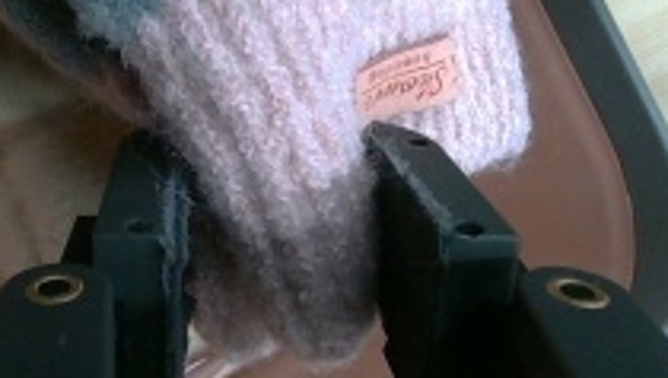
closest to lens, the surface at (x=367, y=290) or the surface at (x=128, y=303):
the surface at (x=128, y=303)
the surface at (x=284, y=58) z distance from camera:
8.6 cm
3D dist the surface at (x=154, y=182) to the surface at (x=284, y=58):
2.2 cm
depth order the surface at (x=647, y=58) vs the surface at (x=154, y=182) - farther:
the surface at (x=647, y=58)
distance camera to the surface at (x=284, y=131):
8.6 cm
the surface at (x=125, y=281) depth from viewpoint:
7.2 cm
